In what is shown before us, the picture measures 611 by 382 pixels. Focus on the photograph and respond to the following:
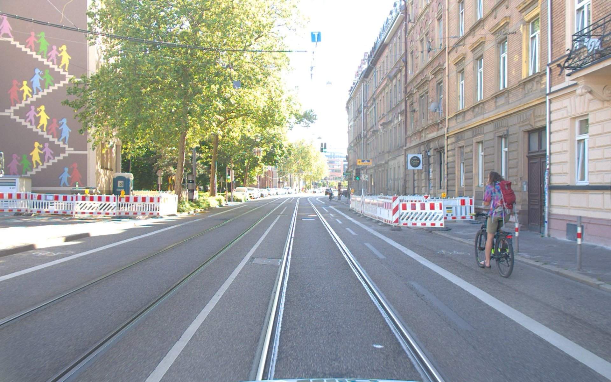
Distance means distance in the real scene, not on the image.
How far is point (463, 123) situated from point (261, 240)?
13943mm

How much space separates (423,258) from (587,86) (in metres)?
5.98

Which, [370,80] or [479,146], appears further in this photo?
[370,80]

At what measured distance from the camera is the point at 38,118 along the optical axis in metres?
30.9

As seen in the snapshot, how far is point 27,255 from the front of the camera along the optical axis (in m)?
11.4

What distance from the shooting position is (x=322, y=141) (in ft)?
158

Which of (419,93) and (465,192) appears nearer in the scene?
(465,192)

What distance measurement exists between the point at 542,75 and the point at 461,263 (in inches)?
357

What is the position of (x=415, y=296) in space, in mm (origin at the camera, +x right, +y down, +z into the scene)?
(1484, 1451, 7237)

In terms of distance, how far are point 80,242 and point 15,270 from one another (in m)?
4.88

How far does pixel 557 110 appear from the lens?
15.7 meters

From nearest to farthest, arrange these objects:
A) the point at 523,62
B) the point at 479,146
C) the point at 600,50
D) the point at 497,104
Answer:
the point at 600,50 → the point at 523,62 → the point at 497,104 → the point at 479,146

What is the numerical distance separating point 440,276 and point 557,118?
30.6 feet

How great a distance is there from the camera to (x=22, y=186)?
27605 mm

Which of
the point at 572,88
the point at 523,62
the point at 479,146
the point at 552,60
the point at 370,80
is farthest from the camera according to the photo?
the point at 370,80

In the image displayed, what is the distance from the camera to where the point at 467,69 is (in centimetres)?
2417

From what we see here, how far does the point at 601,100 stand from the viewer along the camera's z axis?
13.3m

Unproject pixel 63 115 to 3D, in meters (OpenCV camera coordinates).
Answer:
(-15.01, -4.22, 31.25)

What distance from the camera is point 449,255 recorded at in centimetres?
1184

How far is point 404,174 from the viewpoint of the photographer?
39.4 m

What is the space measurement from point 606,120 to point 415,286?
27.8 feet

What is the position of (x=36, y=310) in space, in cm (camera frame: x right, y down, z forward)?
(-337, 143, 633)

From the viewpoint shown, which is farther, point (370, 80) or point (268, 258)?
point (370, 80)
